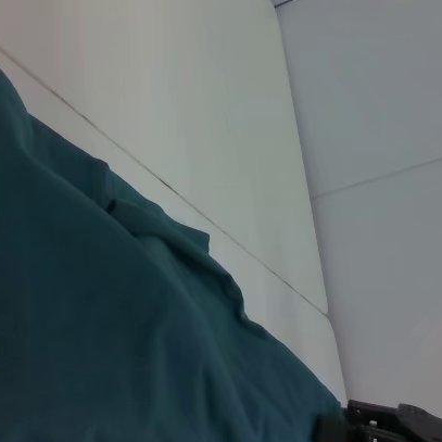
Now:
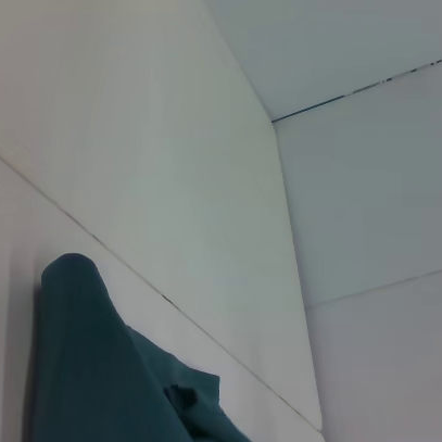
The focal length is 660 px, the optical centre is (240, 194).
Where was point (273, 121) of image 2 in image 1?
[275, 5]
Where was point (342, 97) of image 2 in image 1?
out of view
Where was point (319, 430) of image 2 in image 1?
[325, 314]
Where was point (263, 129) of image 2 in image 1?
[265, 14]
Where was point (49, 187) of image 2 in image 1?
[33, 65]
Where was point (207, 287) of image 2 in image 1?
[209, 175]
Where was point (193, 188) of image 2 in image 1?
[192, 73]
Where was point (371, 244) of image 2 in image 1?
[378, 132]
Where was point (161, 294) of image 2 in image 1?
[160, 181]
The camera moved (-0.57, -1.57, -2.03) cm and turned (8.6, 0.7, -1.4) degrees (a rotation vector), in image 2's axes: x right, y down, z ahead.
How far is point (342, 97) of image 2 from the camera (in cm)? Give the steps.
In image 1: out of view, so can't triangulate
Estimated depth ≈ 118.0 cm
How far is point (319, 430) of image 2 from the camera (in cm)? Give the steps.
In image 1: (325, 314)
Lens distortion: small
Without the rotation = (325, 314) rotated by (-8.6, -0.7, 1.4) degrees = (316, 422)
Shift in y = 422 − 430 = -8 px, too small to triangulate
Estimated depth ≈ 89.6 cm
